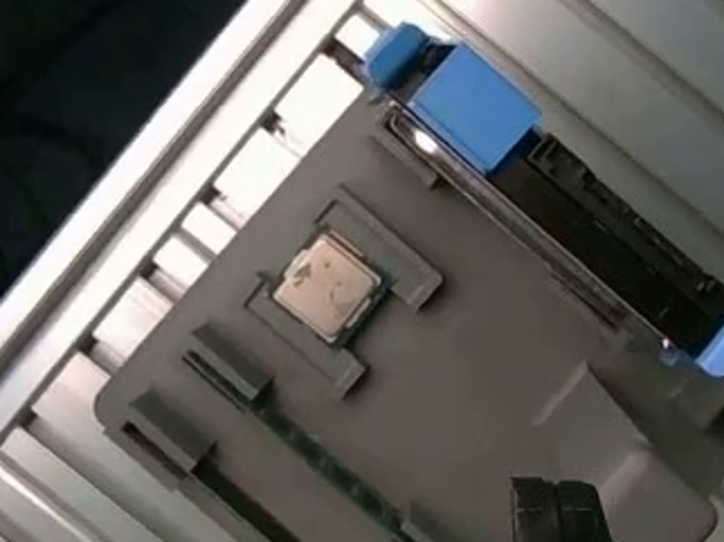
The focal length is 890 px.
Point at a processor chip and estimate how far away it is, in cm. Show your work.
Location: (331, 288)
Edge pixels: (293, 259), (361, 314)
Size in the image = √((361 - 293)² + (314 - 259)²) = 87 px
Actual size ≈ 3.5 cm
Distance from the camera = focal length · actual size / size in the image = 890 · 3.5 / 87 = 35.8 cm
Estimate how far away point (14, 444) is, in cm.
36.6
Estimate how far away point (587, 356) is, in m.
0.367
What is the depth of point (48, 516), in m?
0.367
